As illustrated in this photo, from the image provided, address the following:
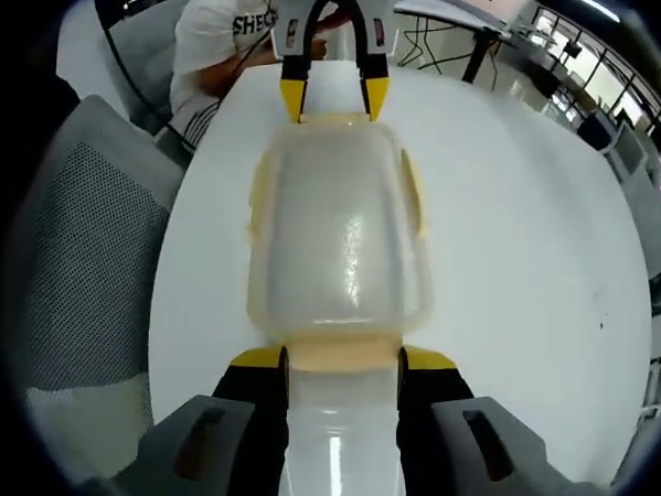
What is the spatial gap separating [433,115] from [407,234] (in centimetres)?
21.9

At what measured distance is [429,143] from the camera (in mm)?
251

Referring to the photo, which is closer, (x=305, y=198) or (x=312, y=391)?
(x=312, y=391)

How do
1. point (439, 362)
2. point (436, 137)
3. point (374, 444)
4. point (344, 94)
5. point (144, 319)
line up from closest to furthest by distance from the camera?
point (439, 362), point (374, 444), point (144, 319), point (436, 137), point (344, 94)

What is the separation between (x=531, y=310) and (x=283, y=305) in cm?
25.1

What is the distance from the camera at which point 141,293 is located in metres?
0.191

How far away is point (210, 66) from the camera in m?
0.423

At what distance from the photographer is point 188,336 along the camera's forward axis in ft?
0.554

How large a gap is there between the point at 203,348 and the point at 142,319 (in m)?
0.101

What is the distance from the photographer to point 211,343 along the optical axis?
6.63 inches

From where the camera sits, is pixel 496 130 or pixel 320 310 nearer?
pixel 320 310

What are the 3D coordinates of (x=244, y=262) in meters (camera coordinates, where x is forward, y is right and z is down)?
(0.195, -0.075, 0.013)

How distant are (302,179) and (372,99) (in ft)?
0.318

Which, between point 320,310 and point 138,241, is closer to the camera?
point 320,310

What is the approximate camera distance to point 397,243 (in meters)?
0.184

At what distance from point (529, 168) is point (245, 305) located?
0.426 meters

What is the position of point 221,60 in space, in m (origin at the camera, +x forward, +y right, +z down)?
(0.415, -0.294, -0.493)

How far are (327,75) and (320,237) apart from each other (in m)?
0.306

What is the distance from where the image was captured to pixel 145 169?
19.2cm

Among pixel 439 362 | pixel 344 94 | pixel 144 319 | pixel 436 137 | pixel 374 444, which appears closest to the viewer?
pixel 439 362

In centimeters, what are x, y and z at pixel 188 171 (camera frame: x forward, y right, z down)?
(23.4, -17.2, -9.1)

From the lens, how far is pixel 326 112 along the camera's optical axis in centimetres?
26.7

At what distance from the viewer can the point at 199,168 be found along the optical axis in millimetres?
235
